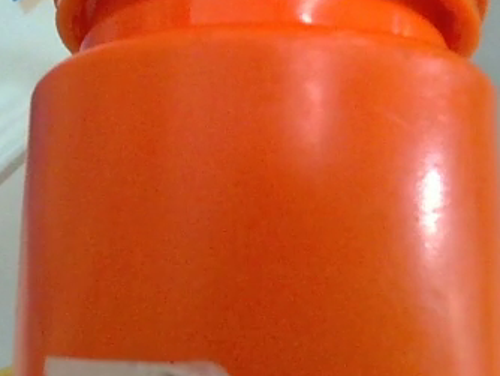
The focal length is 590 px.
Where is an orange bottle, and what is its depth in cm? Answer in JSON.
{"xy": [267, 292], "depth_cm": 5.0}
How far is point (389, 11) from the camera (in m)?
0.061
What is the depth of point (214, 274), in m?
0.051
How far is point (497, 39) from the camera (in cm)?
52.7
